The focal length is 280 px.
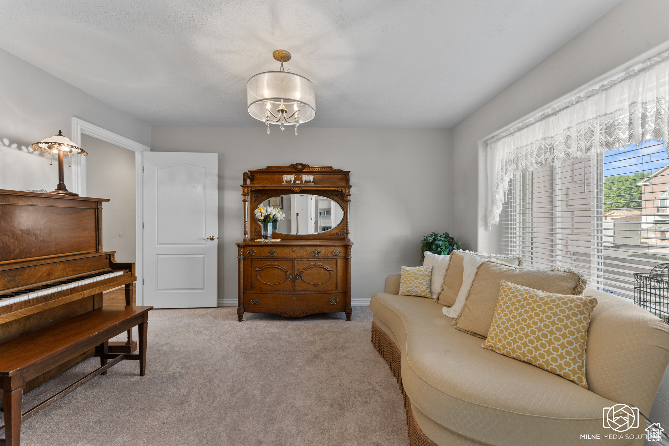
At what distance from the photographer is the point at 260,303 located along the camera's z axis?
327 centimetres

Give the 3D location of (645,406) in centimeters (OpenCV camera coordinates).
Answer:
(128, 76, 116)

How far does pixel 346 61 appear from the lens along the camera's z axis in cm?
222

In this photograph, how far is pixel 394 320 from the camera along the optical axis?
84.4 inches

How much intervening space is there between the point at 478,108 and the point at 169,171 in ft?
12.5

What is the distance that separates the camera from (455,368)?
1354 mm

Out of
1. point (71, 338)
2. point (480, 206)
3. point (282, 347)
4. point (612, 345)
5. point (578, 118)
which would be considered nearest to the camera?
point (612, 345)

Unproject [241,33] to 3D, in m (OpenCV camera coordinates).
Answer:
(-0.62, -1.26, 1.88)

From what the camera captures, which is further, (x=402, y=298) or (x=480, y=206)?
(x=480, y=206)

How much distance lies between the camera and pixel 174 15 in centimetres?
173

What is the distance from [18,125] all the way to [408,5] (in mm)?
2957

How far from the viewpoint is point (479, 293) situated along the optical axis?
1834 millimetres

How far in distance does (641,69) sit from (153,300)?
4871mm

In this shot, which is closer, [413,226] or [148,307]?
[148,307]

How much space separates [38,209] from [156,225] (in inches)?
68.5

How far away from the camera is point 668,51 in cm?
144

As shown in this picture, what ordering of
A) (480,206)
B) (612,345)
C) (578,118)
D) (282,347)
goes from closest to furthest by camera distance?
(612,345) → (578,118) → (282,347) → (480,206)

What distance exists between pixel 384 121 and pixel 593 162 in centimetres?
216

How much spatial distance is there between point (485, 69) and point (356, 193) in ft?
6.56

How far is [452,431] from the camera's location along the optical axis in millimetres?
1210

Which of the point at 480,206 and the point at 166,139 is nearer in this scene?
the point at 480,206

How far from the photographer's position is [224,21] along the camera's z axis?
5.82 feet

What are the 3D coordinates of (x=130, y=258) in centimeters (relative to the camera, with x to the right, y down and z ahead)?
(-360, 63, 498)
